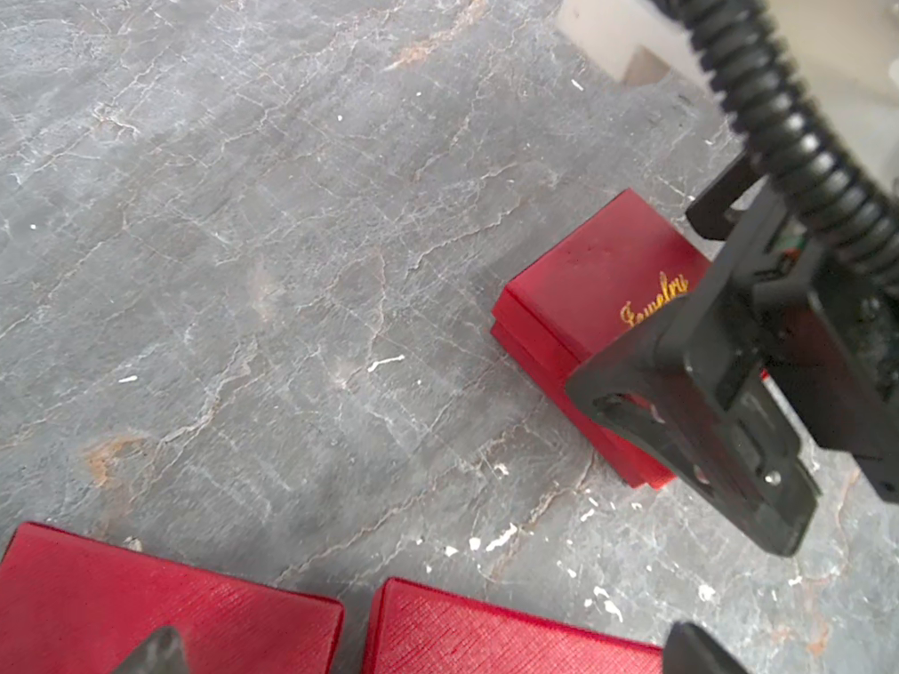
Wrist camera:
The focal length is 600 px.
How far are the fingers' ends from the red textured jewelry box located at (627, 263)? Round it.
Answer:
About 18 centimetres.
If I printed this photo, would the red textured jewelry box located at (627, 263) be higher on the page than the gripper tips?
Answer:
Yes.
